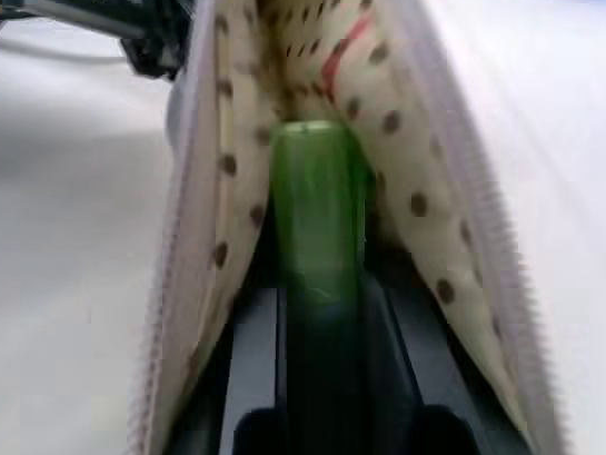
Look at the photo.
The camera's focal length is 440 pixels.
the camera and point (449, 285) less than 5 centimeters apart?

no

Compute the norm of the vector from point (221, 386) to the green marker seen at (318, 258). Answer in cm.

2.7 centimeters

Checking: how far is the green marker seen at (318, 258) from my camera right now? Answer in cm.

It's 7.4 centimeters away.

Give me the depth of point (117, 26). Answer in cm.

Point (117, 26) sits about 14.8 centimeters away.

